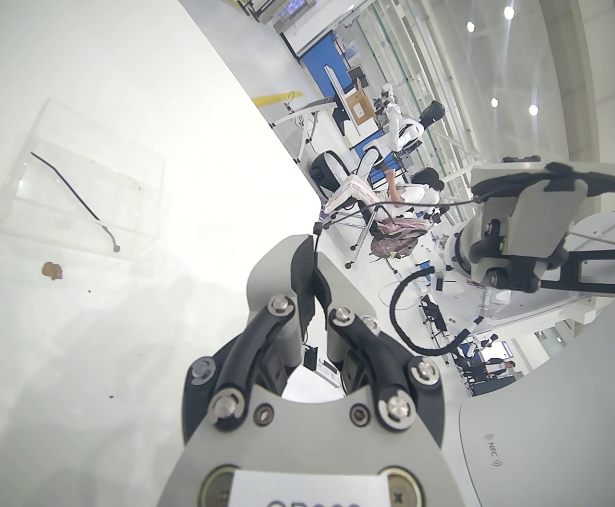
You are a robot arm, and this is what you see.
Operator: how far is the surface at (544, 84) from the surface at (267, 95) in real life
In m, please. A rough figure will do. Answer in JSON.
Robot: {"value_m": 4.3}
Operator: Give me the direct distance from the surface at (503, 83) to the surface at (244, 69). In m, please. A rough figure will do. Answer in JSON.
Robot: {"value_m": 4.6}
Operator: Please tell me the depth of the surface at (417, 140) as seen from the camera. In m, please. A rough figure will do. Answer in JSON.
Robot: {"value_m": 2.5}
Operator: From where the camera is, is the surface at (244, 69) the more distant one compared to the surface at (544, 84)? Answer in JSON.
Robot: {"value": false}
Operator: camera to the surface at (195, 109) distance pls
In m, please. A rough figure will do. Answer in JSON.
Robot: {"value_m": 0.4}
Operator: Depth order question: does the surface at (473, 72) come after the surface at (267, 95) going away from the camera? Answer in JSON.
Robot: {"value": true}
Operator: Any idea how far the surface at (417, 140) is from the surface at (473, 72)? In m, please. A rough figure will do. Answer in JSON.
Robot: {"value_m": 3.6}
